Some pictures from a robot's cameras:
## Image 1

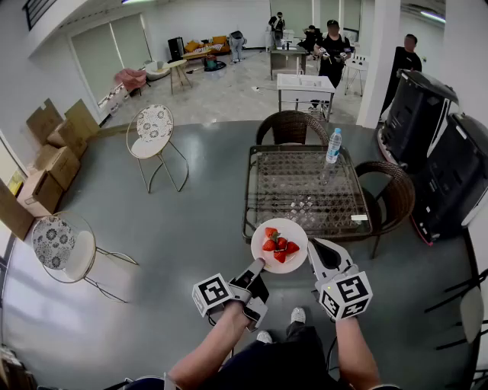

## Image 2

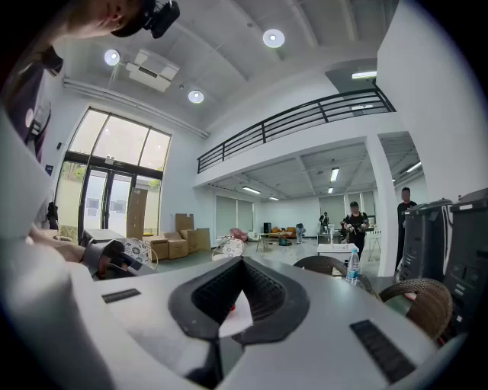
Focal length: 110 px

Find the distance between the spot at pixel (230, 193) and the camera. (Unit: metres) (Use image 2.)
5.31
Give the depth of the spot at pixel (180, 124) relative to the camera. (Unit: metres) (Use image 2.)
3.48
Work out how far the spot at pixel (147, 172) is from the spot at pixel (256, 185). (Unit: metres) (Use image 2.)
3.80
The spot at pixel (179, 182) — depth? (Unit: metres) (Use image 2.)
3.56
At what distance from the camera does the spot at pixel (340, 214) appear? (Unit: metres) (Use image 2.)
4.54
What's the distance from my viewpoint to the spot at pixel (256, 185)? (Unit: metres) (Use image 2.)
4.36
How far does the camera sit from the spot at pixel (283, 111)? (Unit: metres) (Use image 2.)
2.35
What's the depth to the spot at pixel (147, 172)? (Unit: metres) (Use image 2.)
2.89
